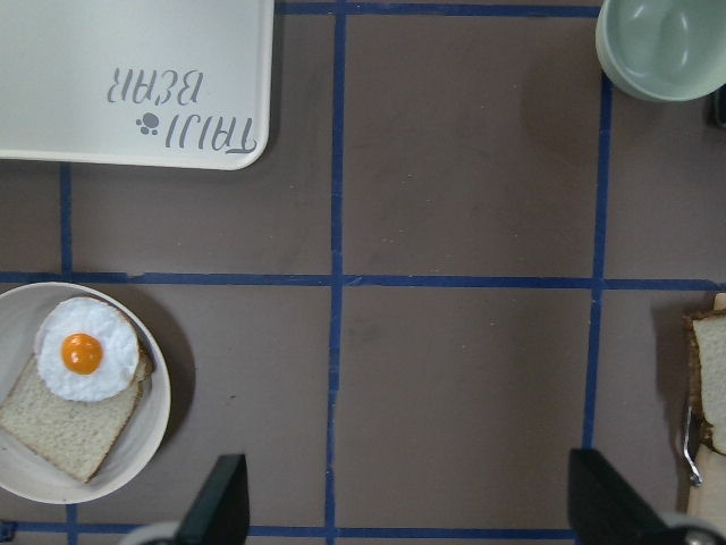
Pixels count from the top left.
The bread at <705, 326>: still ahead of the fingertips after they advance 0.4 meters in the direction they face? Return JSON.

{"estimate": false}

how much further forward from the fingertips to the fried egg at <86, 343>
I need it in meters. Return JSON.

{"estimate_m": 0.288}

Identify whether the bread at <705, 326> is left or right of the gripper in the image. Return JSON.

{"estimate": "right"}

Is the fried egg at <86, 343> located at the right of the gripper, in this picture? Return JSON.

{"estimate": false}

